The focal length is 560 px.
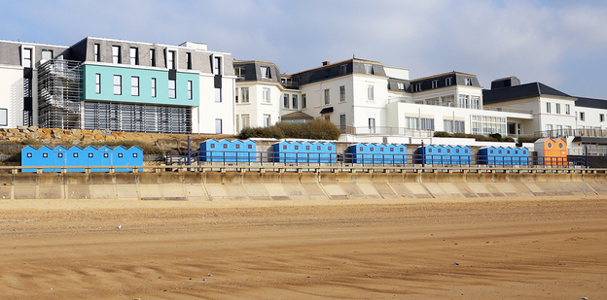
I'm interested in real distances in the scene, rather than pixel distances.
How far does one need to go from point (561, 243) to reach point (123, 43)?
45.4 meters

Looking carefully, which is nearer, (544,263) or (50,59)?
(544,263)

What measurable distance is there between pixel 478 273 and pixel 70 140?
38644 millimetres

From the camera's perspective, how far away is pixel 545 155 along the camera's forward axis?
51694 millimetres

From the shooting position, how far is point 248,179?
1295 inches

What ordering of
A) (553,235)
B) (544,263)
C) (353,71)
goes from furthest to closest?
(353,71), (553,235), (544,263)

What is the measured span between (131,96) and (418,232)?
38525mm

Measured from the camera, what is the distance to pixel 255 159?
132 ft

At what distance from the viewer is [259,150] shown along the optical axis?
4030 centimetres

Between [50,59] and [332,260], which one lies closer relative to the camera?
[332,260]

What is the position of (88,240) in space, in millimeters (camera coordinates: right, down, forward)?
(-5963, 2503, 15324)

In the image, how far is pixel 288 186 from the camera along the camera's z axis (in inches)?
1310

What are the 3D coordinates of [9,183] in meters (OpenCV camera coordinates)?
(-14.87, 1.67, 27.93)

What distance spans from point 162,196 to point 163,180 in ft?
6.25

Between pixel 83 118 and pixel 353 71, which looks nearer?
pixel 83 118

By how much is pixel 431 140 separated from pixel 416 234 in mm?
39517

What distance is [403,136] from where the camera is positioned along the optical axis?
56898 millimetres

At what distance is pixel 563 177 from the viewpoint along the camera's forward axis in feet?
146

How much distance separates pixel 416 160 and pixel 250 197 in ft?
67.9

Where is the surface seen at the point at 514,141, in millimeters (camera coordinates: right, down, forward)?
(23338, -974, 62053)

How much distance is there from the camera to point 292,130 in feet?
167

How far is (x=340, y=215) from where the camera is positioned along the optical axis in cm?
2492

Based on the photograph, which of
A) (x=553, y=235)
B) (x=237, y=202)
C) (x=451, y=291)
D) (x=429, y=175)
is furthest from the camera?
(x=429, y=175)
